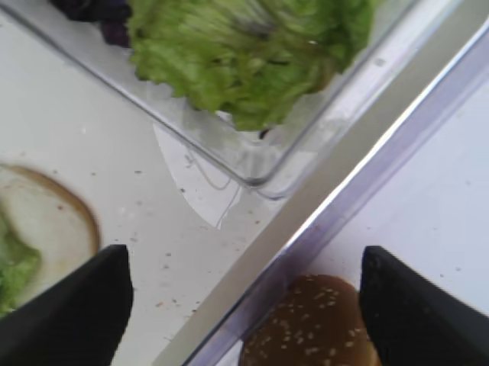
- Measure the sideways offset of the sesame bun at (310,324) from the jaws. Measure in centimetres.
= 2.9 to the right
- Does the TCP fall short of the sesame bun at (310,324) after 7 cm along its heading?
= no
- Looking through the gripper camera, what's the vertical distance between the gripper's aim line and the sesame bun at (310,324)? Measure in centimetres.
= 5.3 down
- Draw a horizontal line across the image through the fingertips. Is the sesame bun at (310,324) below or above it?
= below
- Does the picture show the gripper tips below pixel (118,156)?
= yes
